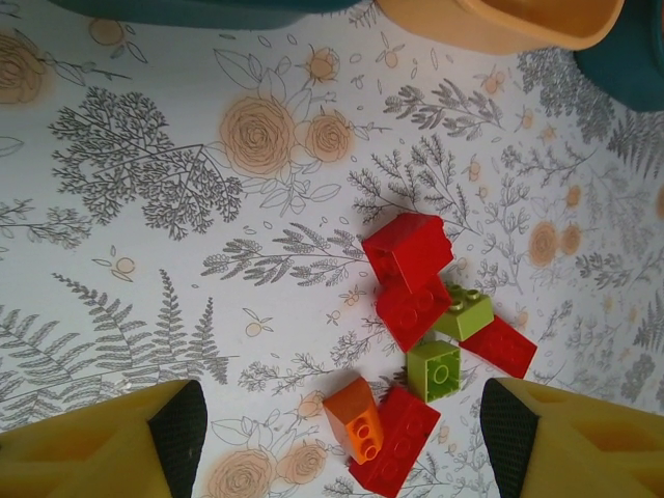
If you push the red lego located at (496, 342) sideways from its left side, as seen from the camera, does it move away from the gripper or toward the gripper?
A. toward the gripper
B. away from the gripper
Answer: B
If the red lego located at (496, 342) had been mistakenly moved to exactly where the orange brick located at (351, 410) is, which way would it need to go back in the image, left or right?
A. right
B. left
Answer: A
If a hand at the photo's centre reaches for the light green lego located at (432, 362), does it go left or right?
A. right
B. left
Answer: A
Would packing the light green lego located at (432, 362) away shrink the tally of items left of the gripper in the camera's view?
A. no
B. yes
Answer: A
